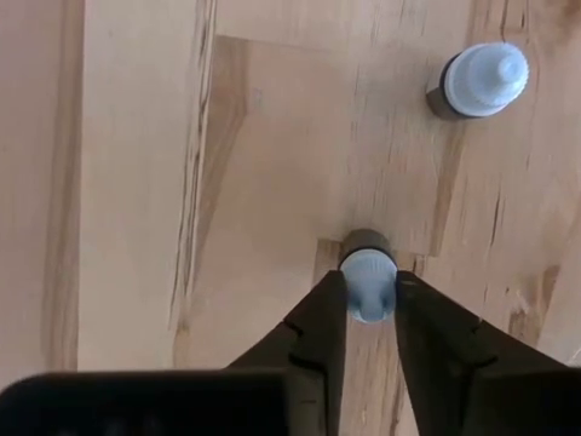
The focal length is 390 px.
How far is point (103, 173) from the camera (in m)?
0.141
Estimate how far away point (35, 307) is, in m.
0.153
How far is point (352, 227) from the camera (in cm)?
14.2
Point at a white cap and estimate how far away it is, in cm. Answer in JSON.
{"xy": [487, 76], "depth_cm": 9.0}
